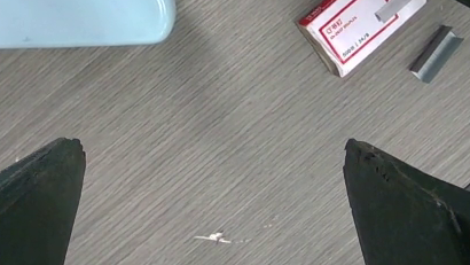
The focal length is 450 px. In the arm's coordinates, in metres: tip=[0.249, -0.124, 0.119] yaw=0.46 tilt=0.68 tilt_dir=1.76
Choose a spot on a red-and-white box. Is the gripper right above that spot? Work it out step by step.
Red-and-white box: pixel (370, 7)
Going straight down, the gripper lands at: (173, 83)
Error right in the picture ≈ 0.111 m
Error up in the picture ≈ 0.042 m
Picture right, in the arm's axes = (cos(yaw), sin(yaw)) = (cos(0.46), sin(0.46)) = (0.896, 0.444)
Picture up, in the arm's axes = (-sin(yaw), cos(yaw)) = (-0.444, 0.896)
Move = error right × picture right + error up × picture up = 0.111 × (0.896, 0.444) + 0.042 × (-0.444, 0.896) = (0.081, 0.087) m
New position = tip + move = (0.249, -0.124) + (0.081, 0.087) = (0.330, -0.037) m
Length of the move = √(0.081² + 0.087²) = 0.119 m
Lined up (within 0.02 m)? 0.119 ≥ 0.02, so no
